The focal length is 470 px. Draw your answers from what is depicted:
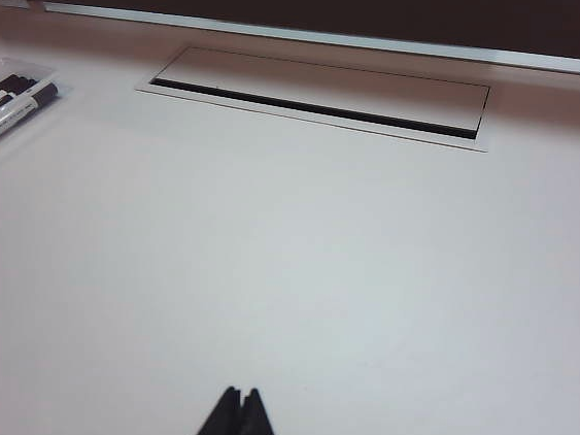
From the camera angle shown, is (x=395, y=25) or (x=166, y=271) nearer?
(x=166, y=271)

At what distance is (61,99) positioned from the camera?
1.841 feet

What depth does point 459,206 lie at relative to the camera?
386mm

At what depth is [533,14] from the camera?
0.461 meters

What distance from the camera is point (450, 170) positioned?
1.366 ft

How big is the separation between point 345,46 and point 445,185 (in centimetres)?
26.7

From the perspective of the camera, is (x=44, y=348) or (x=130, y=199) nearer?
(x=44, y=348)

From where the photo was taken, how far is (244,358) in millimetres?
309

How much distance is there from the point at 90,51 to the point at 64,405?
0.507 meters

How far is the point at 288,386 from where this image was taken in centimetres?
29.3

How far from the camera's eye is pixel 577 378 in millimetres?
280

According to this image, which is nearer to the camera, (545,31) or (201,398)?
(201,398)

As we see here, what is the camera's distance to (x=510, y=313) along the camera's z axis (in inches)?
12.38

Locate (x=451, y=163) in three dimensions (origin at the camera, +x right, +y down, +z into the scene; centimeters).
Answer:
(14.5, -4.8, 42.3)

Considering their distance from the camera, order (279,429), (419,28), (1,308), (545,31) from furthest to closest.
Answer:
(419,28) → (545,31) → (1,308) → (279,429)

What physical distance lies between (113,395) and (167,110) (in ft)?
1.065

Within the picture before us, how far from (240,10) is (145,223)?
1.086 ft

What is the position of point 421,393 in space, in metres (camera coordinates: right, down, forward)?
(0.080, 0.106, 0.282)

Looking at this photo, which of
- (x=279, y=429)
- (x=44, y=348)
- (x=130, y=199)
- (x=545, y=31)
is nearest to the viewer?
(x=279, y=429)

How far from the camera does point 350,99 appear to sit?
508mm

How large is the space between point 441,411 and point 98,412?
0.209m

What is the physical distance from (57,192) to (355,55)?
369mm

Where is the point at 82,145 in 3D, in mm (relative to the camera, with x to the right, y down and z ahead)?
(-217, -75, 493)
